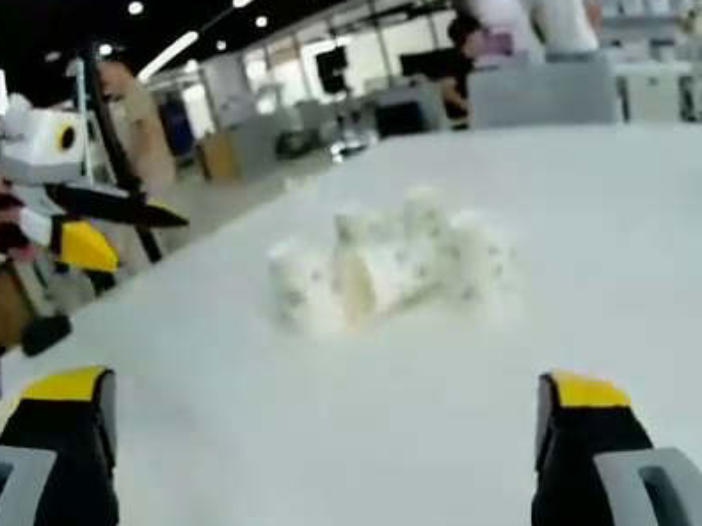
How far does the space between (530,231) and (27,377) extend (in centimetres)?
68.4

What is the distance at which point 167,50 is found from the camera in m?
4.399

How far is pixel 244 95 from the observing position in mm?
4864

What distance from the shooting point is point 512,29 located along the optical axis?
2469 mm

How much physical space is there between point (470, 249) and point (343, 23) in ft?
18.498

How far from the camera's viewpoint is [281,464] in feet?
0.749

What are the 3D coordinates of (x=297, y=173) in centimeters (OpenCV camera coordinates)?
(-67.8, -114.4, 469.4)

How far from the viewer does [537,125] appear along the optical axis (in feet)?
2.999

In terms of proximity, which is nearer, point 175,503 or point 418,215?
point 175,503

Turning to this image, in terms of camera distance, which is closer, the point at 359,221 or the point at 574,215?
the point at 359,221

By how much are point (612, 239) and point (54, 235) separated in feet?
1.723

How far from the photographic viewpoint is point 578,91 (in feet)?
2.655

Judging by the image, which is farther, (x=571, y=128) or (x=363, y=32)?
(x=363, y=32)

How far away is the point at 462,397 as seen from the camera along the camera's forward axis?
0.815ft

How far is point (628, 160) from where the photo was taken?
1.748ft

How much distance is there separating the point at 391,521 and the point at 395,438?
0.209 feet

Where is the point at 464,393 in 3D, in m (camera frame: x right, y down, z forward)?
(0.081, 0.095, 0.251)
